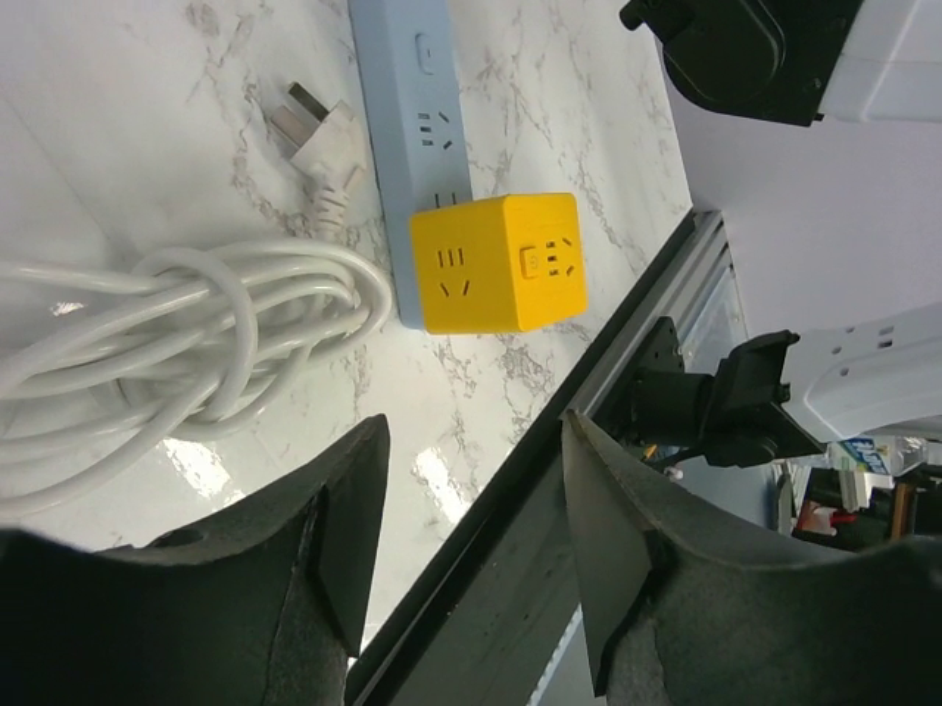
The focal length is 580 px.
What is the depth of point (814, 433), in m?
0.389
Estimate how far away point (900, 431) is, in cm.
69.4
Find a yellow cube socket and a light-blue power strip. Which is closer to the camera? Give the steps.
Yellow cube socket: at (498, 261), depth: about 24.7 cm
Light-blue power strip: at (401, 36), depth: about 27.1 cm
Compare the depths: 24.7 < 27.1
Answer: yellow cube socket
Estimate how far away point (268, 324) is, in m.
0.251
